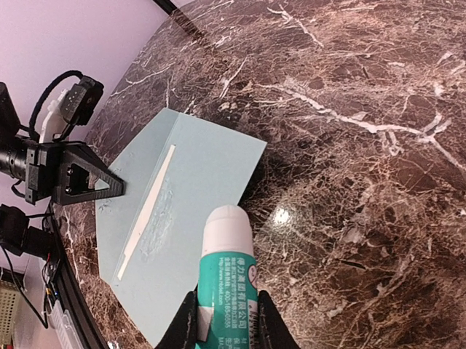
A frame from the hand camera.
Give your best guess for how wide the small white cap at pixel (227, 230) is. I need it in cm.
2.0 centimeters.
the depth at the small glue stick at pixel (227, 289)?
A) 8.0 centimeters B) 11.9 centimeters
A) 8.0 centimeters
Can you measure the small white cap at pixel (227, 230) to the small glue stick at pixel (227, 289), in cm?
2.4 centimeters.
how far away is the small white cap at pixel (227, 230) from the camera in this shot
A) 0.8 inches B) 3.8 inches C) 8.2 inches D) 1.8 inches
B) 3.8 inches
